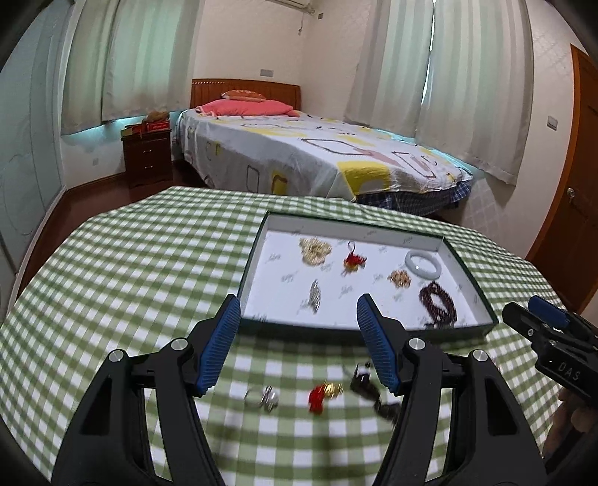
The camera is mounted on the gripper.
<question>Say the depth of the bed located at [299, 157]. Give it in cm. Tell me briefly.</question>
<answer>I'd say 62.8 centimeters.</answer>
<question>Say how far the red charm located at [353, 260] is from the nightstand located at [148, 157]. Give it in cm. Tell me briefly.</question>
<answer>Straight line: 198.9 centimeters.</answer>
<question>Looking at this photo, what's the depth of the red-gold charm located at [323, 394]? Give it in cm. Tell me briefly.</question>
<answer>Looks like 16.4 centimeters.</answer>
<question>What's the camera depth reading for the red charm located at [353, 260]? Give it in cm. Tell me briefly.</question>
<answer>It's about 31.9 centimeters away.</answer>
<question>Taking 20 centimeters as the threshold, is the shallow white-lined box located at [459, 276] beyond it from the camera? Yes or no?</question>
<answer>yes</answer>
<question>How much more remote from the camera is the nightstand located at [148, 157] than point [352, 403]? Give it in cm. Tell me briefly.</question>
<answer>About 139.9 centimeters.</answer>
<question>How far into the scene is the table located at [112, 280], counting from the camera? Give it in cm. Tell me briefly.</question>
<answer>Roughly 23.2 centimeters.</answer>
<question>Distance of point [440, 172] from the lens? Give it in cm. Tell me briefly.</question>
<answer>About 108.7 centimeters.</answer>
